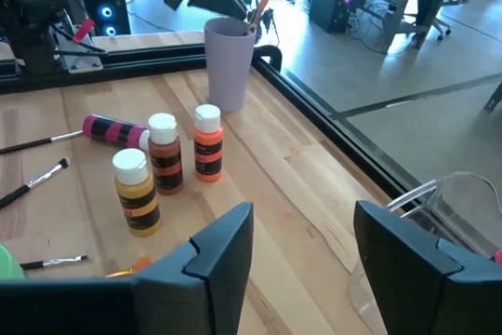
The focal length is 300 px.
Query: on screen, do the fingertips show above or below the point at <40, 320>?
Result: Above.
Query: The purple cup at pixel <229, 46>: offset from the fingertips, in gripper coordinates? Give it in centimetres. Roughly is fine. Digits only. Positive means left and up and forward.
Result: [9, 6, 37]
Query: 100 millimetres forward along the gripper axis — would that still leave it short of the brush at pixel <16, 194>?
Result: Yes.
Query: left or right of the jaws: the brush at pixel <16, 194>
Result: left
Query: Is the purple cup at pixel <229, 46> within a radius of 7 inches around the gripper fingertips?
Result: No.
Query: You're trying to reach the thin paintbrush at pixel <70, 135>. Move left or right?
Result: left
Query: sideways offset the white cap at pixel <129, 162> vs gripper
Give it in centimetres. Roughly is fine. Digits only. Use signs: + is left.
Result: 14
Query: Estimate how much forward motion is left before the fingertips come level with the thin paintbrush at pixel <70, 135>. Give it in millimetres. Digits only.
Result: 299
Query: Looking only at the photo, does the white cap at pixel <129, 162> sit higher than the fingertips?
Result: Yes.
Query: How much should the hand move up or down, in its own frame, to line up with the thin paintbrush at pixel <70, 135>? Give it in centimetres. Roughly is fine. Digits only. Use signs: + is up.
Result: -5
